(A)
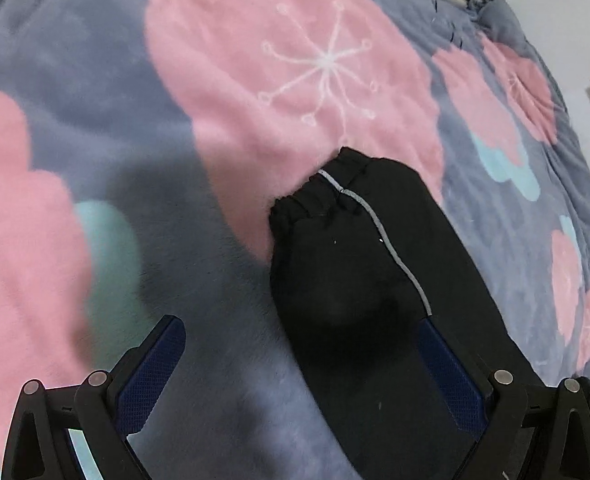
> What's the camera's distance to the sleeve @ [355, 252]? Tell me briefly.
The sleeve @ [355, 252] sits 125 millimeters from the camera.
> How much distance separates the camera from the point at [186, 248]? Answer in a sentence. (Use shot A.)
The z-distance from the camera to the point at [186, 248] is 111 millimeters.
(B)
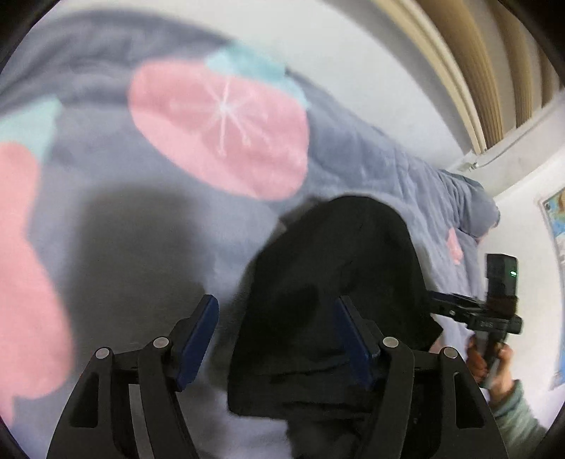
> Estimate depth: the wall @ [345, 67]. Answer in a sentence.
The wall @ [345, 67] has a depth from the camera of 261 millimeters.
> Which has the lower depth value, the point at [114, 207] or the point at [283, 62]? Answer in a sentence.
Of the point at [114, 207] and the point at [283, 62], the lower depth value goes to the point at [114, 207].
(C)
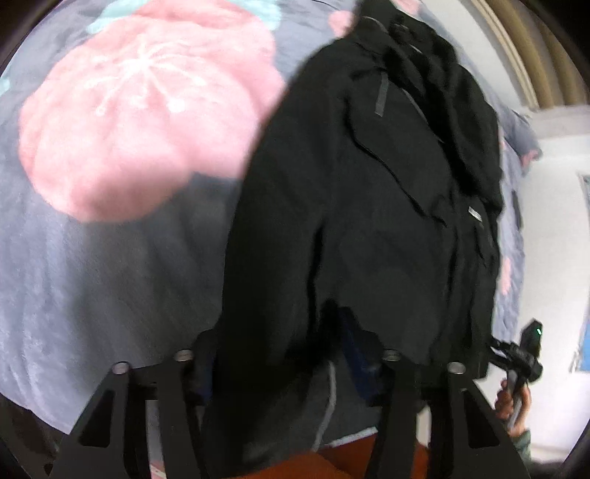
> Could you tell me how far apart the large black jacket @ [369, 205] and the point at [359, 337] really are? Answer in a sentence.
The distance separating the large black jacket @ [369, 205] and the point at [359, 337] is roughly 90 millimeters.
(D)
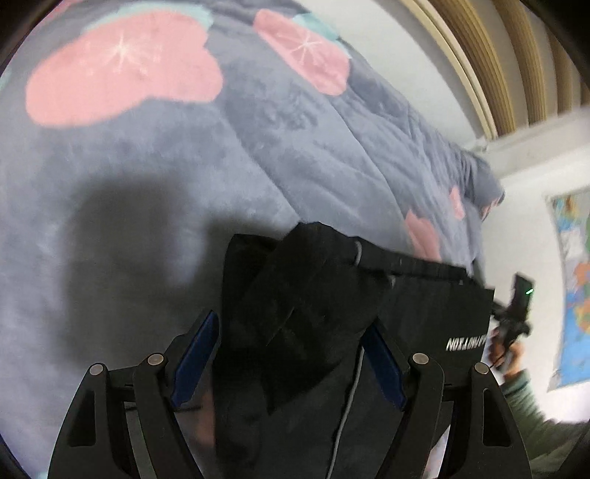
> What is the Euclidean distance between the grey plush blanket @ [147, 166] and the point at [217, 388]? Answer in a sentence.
The vector from the grey plush blanket @ [147, 166] to the point at [217, 388] has a length of 168 millimeters.
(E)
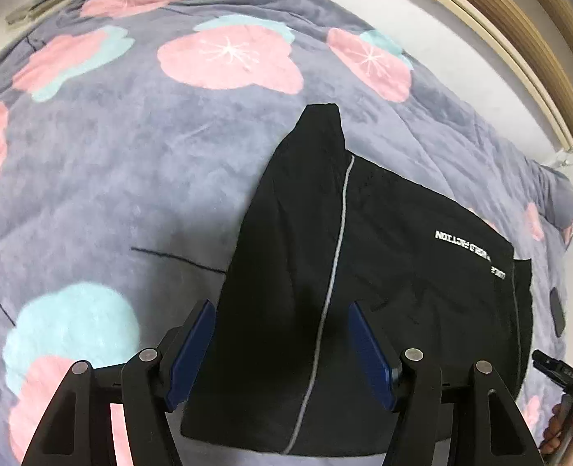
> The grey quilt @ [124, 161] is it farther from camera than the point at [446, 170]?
Nope.
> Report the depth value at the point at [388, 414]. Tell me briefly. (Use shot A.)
The depth of the point at [388, 414] is 119 millimeters.
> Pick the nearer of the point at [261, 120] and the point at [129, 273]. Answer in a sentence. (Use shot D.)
Of the point at [261, 120] and the point at [129, 273], the camera is closer to the point at [129, 273].
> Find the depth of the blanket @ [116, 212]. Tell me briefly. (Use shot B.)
The depth of the blanket @ [116, 212] is 122 millimeters.
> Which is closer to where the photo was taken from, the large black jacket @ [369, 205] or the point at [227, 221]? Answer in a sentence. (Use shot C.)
Comparing the large black jacket @ [369, 205] and the point at [227, 221], the smaller distance from the camera belongs to the point at [227, 221].
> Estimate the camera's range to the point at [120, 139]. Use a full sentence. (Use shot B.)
The distance between the camera and the point at [120, 139] comes out to 133 millimeters.
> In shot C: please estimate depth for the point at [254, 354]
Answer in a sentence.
Measured from the camera, the point at [254, 354] is 92 millimeters away.
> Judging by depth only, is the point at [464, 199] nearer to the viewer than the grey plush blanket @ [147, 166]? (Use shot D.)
Nope.
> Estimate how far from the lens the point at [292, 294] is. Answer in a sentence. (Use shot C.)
From where the picture was taken, the point at [292, 294] is about 103 millimeters away.
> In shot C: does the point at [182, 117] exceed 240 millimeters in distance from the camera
Nope.
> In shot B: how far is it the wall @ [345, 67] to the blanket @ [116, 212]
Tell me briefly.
Straight-line distance, the wall @ [345, 67] to the blanket @ [116, 212]: 371 millimeters.
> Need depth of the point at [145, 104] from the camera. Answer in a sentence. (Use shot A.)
The range from the camera to the point at [145, 104] is 111 millimeters.
